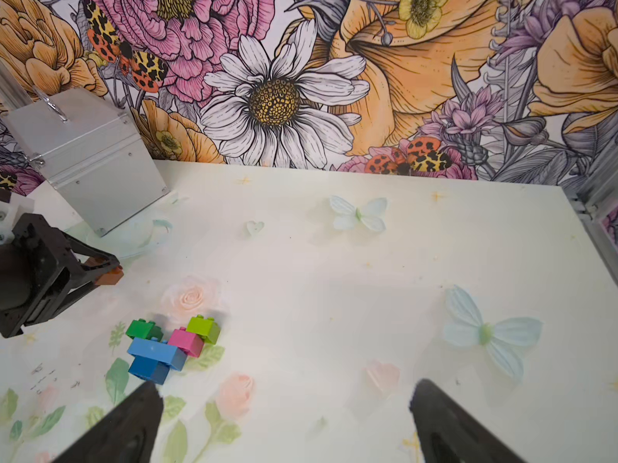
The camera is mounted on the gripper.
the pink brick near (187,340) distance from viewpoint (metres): 0.304
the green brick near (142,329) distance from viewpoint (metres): 0.315
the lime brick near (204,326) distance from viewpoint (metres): 0.317
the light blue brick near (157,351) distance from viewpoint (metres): 0.296
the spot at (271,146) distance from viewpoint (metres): 0.559
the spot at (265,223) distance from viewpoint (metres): 0.468
